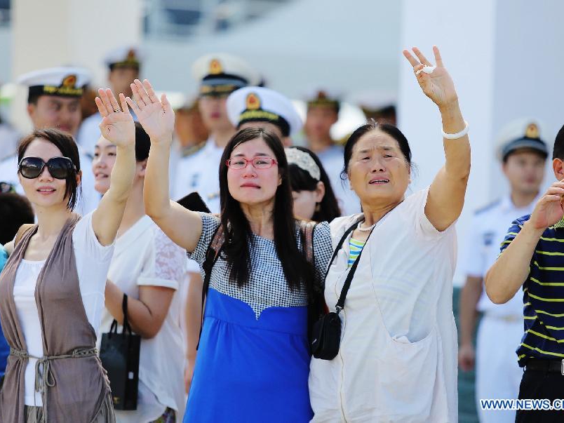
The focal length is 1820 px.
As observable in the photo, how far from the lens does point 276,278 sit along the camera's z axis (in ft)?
21.7

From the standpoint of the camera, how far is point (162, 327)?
26.4 ft

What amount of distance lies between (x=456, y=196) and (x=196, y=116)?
33.2 ft

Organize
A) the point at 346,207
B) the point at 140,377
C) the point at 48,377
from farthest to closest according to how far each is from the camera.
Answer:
the point at 346,207 → the point at 140,377 → the point at 48,377

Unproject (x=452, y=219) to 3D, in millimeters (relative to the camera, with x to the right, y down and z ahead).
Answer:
(587, 27, 6272)

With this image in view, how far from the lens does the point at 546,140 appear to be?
11108mm

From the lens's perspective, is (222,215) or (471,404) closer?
(222,215)

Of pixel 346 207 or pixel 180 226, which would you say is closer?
pixel 180 226

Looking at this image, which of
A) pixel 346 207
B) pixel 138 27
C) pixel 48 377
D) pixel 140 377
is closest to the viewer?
pixel 48 377

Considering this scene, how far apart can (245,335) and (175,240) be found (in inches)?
18.5

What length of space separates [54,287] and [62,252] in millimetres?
204

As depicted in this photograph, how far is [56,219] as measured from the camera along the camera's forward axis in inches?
269

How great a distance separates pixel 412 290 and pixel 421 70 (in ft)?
2.49

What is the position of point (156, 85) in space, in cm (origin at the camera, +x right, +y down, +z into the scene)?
(-226, -228, 3296)

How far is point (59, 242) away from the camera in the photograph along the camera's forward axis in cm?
659

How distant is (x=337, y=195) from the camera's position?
11.2 metres

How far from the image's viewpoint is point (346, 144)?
7.22 m

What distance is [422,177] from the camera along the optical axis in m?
12.3

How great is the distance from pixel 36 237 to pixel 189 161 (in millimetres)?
5468

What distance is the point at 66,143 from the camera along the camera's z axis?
23.2ft

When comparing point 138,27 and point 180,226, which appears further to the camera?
point 138,27

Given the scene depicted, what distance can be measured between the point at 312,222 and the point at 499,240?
12.6 ft

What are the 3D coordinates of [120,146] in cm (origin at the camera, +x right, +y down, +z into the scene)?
(-57, -23, 646)
